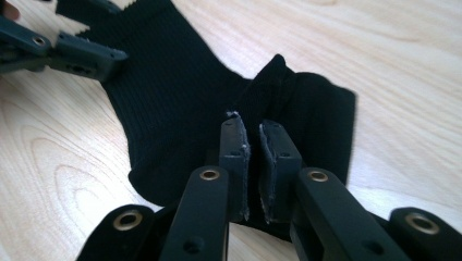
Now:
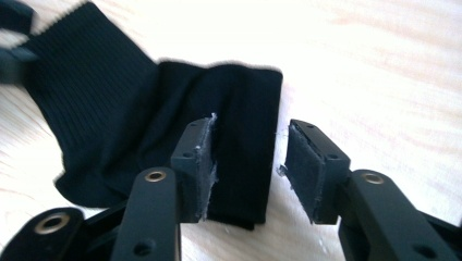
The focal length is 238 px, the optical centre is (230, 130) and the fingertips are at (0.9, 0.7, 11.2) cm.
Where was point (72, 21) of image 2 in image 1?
[143, 7]
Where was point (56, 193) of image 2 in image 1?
[127, 184]
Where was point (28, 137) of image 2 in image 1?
[92, 119]
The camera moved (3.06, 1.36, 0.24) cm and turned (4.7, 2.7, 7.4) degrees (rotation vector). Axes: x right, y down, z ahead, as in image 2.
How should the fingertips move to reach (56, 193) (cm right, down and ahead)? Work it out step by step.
In image 1: (127, 184)
Lens distortion: small
Without the rotation = (127, 184) rotated by (-4.7, -2.7, -7.4) degrees = (120, 221)
Disparity in x = 120 - 56 = 64 px
Pixels from centre = 120 - 230 = -110 px
Depth = (focal length * move right - pixels from centre * move ahead) / disparity = (238 * 3.06 - (-110) * 0.24) / 64 = (728.28 - (-26.4)) / 64 = 754.68 / 64 = 11.8 cm
Right of the camera ~ -8.8 cm
Down from the camera ~ 3.2 cm
From the fingertips = (right, down, depth) - fingertips = (-8.8, 3.2, 11.8) - (0.9, 0.7, 11.2) = (-9.7, 2.5, 0.6) cm
Between the fingers? no
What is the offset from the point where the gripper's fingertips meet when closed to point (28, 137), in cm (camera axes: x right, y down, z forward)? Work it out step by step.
In image 1: (92, 119)
Lens distortion: small
Without the rotation = (92, 119) rotated by (-4.7, -2.7, -7.4) degrees = (77, 158)
Disparity in x = 77 - 28 = 49 px
Pixels from centre = 77 - 230 = -153 px
Depth = (focal length * move right - pixels from centre * move ahead) / disparity = (238 * 3.06 - (-153) * 0.24) / 49 = (728.28 - (-36.72)) / 49 = 765 / 49 = 15.6 cm
Right of the camera ~ -13.4 cm
Down from the camera ~ 0.5 cm
From the fingertips = (right, down, depth) - fingertips = (-13.4, 0.5, 15.6) - (0.9, 0.7, 11.2) = (-14.3, -0.2, 4.4) cm
Between the fingers? no
